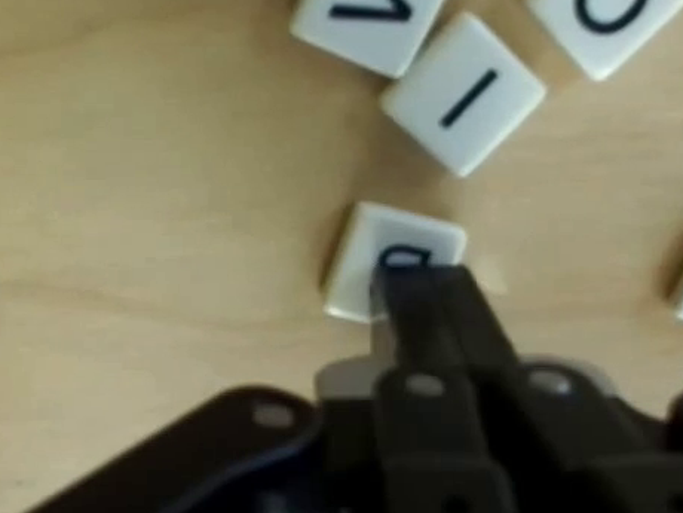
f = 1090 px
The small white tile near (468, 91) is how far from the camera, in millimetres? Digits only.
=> 159
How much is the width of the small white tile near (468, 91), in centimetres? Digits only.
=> 1.8
